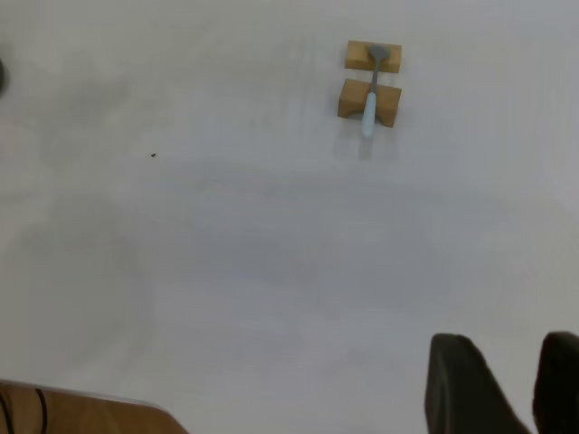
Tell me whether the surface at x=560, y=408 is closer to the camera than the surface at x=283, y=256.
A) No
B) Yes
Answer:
B) Yes
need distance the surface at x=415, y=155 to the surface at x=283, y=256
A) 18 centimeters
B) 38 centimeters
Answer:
A) 18 centimeters
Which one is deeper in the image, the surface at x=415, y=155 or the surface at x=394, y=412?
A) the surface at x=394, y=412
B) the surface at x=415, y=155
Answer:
B) the surface at x=415, y=155
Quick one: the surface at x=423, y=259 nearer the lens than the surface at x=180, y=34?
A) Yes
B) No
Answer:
A) Yes
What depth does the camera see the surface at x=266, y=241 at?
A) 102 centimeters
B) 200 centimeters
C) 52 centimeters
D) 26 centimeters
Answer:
C) 52 centimeters
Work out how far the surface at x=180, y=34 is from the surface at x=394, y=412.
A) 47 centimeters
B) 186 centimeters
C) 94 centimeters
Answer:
A) 47 centimeters
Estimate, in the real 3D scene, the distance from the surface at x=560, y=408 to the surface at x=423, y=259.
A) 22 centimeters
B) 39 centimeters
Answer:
B) 39 centimeters
